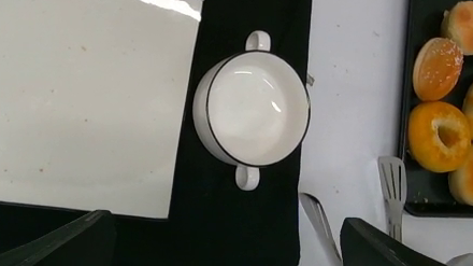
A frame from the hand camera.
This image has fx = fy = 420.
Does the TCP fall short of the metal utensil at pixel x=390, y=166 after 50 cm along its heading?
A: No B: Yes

A

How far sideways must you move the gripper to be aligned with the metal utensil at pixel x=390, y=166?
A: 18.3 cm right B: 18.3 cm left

A

